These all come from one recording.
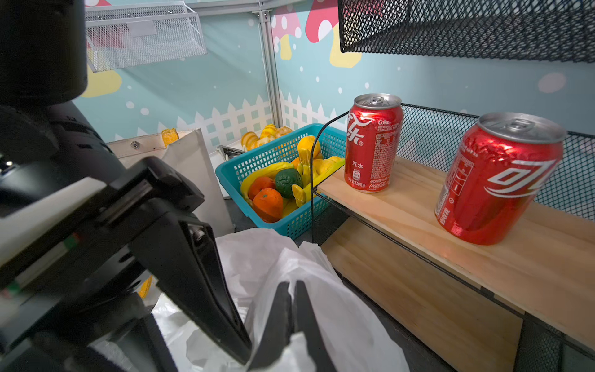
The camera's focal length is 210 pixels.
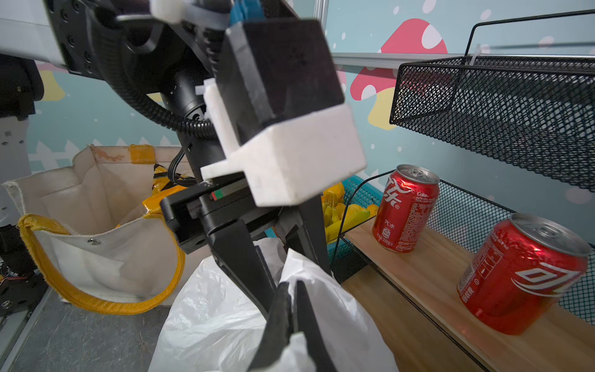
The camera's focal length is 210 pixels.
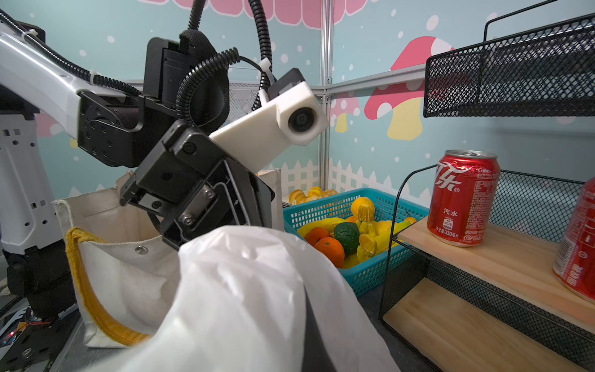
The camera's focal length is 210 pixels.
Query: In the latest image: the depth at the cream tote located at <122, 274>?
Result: 271mm
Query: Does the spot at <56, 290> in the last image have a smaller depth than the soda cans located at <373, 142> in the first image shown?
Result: No
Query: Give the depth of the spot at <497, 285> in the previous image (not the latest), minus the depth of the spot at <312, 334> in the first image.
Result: 150mm
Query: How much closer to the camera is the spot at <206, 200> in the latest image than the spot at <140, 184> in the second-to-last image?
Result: 286mm
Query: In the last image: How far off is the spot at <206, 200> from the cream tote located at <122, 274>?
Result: 235mm
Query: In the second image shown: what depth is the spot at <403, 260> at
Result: 307mm
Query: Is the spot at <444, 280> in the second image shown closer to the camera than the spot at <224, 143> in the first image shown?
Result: Yes
